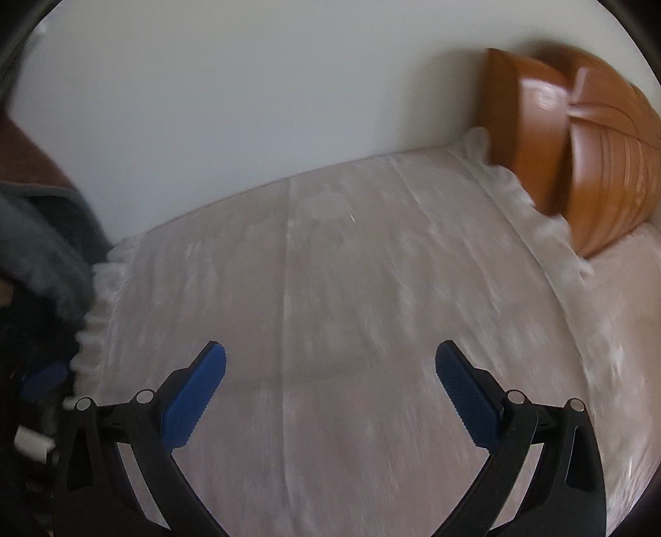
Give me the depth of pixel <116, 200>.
About 32.0 centimetres.
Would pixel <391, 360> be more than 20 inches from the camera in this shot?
Nope.
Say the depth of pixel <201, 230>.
Approximately 35.0 centimetres.
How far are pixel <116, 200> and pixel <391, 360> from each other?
I get 49.1 centimetres.
